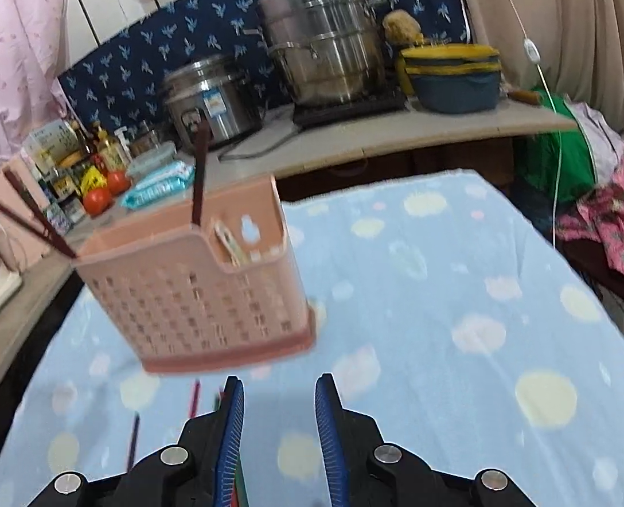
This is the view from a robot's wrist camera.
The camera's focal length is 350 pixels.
Query: Which of pixel 33,139 and pixel 9,304 is at the greater distance from the camera?
Result: Pixel 33,139
Query: How far is pixel 261,329 from me, looking through this camera?
Result: 11.6 inches
Query: Tell me the distance from the viewpoint to pixel 36,314.
Result: 17.8 inches
Query: Along the viewing direction, how far away is pixel 135,134?
Result: 47.1 inches
Query: What's the distance from my viewpoint to pixel 245,252?
Result: 12.5 inches
Query: What depth would a depth sensor at the camera report for pixel 327,231?
Result: 18.4 inches
Query: Quick check: how far is pixel 36,314 from pixel 135,134?
Result: 37.7 inches
